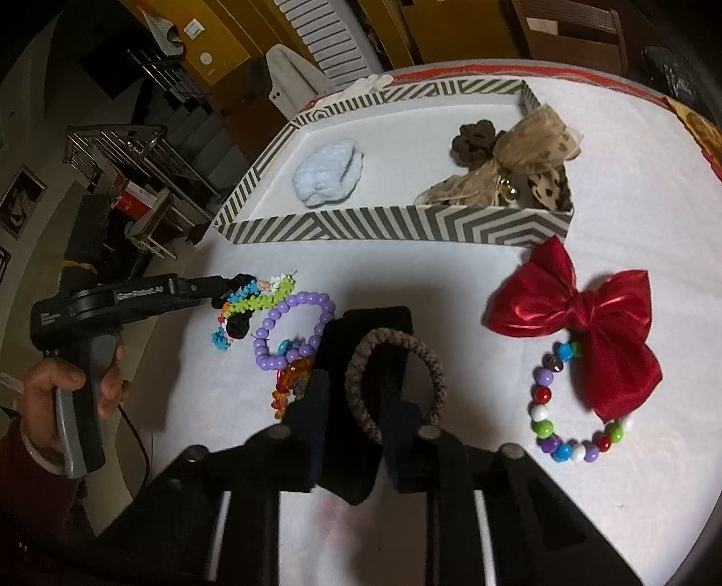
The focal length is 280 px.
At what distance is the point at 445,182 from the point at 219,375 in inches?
9.40

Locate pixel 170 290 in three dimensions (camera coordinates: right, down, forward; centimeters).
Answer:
(-12.5, -1.3, 16.5)

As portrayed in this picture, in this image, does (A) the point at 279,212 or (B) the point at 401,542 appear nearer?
(B) the point at 401,542

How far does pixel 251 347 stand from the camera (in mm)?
218

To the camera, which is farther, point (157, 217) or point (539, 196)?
point (157, 217)

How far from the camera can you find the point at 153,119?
7.058 ft

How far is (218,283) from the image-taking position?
0.227 m

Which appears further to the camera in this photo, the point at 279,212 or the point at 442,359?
the point at 279,212

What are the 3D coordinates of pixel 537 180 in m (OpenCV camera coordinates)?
(0.122, -0.083, 0.134)

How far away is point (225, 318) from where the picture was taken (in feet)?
0.747

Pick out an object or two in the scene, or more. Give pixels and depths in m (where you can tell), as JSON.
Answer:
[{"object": "striped tray", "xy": [397, 226], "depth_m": 0.181}, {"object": "red satin bow", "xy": [587, 329]}, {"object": "pale blue scrunchie", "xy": [327, 174], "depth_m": 0.218}, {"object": "purple bead bracelet", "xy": [293, 329]}, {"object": "multicoloured bead bracelet", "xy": [573, 406]}, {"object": "dark brown scrunchie", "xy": [476, 140], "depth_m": 0.168}]

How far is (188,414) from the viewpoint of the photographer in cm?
22.0

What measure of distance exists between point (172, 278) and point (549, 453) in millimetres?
257

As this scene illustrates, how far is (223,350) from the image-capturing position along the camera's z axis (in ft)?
0.763

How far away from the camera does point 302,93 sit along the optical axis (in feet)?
2.441

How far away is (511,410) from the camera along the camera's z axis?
0.393ft

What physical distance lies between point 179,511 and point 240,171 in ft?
8.735

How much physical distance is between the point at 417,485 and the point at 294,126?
0.444 meters
